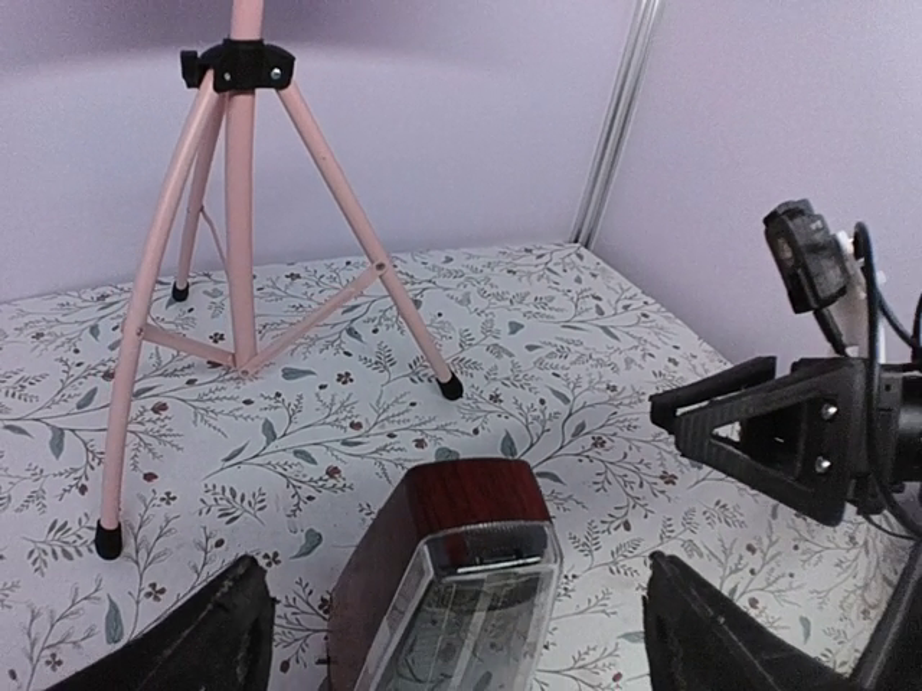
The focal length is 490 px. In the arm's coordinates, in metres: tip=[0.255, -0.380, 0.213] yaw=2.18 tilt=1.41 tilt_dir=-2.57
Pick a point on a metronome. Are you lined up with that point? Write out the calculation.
Metronome: at (447, 589)
Where the gripper would land, going straight down: (419, 661)
Gap right in the image ≈ 0.001 m
Gap up in the image ≈ 0.010 m
Image right, in the arm's axes = (cos(yaw), sin(yaw)) = (cos(2.18), sin(2.18)) = (-0.572, 0.820)
Image up, in the arm's axes = (-sin(yaw), cos(yaw)) = (-0.820, -0.572)
Move = gap right × image right + gap up × image up = 0.001 × (-0.572, 0.820) + 0.010 × (-0.820, -0.572) = (-0.009, -0.005) m
Target = tip + move = (0.255, -0.380) + (-0.009, -0.005) = (0.246, -0.385) m
Distance to move = √((-0.009)² + (-0.005)²) = 0.010 m
Lined up (within 0.02 m)? 0.010 < 0.02, so yes
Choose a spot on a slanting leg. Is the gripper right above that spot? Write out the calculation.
Slanting leg: at (293, 101)
Where the gripper would land, going straight down: (419, 661)
Gap right in the image ≈ -0.112 m
Gap up in the image ≈ 0.254 m
Image right, in the arm's axes = (cos(yaw), sin(yaw)) = (cos(2.18), sin(2.18)) = (-0.572, 0.820)
Image up, in the arm's axes = (-sin(yaw), cos(yaw)) = (-0.820, -0.572)
Move = gap right × image right + gap up × image up = -0.112 × (-0.572, 0.820) + 0.254 × (-0.820, -0.572) = (-0.144, -0.237) m
Target = tip + move = (0.255, -0.380) + (-0.144, -0.237) = (0.111, -0.617) m
Distance to move = √((-0.144)² + (-0.237)²) = 0.277 m
Lined up (within 0.02 m)? 0.277 ≥ 0.02, so no
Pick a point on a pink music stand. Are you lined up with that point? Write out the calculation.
Pink music stand: at (241, 65)
Where the gripper would land, going straight down: (419, 661)
Gap right in the image ≈ -0.141 m
Gap up in the image ≈ 0.234 m
Image right, in the arm's axes = (cos(yaw), sin(yaw)) = (cos(2.18), sin(2.18)) = (-0.572, 0.820)
Image up, in the arm's axes = (-sin(yaw), cos(yaw)) = (-0.820, -0.572)
Move = gap right × image right + gap up × image up = -0.141 × (-0.572, 0.820) + 0.234 × (-0.820, -0.572) = (-0.111, -0.249) m
Target = tip + move = (0.255, -0.380) + (-0.111, -0.249) = (0.144, -0.629) m
Distance to move = √((-0.111)² + (-0.249)²) = 0.273 m
Lined up (within 0.02 m)? 0.273 ≥ 0.02, so no
